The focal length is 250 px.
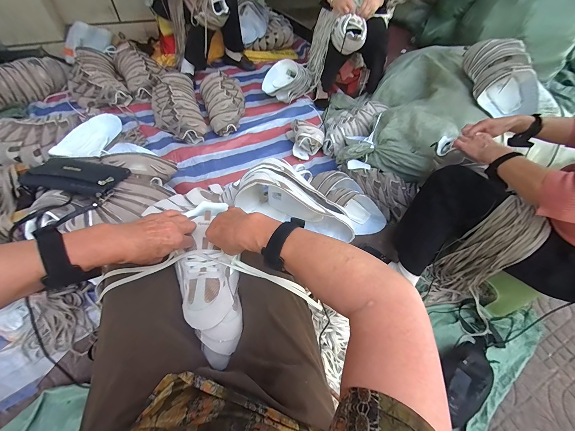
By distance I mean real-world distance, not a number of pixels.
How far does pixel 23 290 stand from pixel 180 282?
21.0 cm

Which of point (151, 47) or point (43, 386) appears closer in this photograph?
point (43, 386)

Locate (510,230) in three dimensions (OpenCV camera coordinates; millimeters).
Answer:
(609, 42, 672)

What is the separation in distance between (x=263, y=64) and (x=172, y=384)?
186.1cm

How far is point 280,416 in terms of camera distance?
342 millimetres

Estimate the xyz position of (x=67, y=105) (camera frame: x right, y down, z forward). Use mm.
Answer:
(-1184, -590, 1321)

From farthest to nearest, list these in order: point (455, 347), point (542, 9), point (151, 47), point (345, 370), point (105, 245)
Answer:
point (151, 47) > point (542, 9) > point (455, 347) > point (105, 245) > point (345, 370)

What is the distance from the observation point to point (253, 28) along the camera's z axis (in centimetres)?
169.4

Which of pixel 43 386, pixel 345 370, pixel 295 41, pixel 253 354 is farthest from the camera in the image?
pixel 295 41

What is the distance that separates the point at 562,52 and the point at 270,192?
6.798 feet

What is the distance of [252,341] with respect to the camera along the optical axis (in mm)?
412

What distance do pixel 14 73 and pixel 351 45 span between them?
65.64 inches

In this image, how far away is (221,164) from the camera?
1203 millimetres

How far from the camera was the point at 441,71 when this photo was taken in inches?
41.43

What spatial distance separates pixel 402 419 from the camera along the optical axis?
6.46 inches

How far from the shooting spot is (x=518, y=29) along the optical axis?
1413 mm

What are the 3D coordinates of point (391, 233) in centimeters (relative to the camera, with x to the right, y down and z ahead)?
(41.8, 7.2, 99.2)

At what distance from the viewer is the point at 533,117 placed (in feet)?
2.45

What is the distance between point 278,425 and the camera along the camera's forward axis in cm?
33.0

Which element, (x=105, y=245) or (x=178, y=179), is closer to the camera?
(x=105, y=245)

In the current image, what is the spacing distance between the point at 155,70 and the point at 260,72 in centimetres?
65.4

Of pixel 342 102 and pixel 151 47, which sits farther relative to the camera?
pixel 151 47

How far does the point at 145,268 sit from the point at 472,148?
914mm
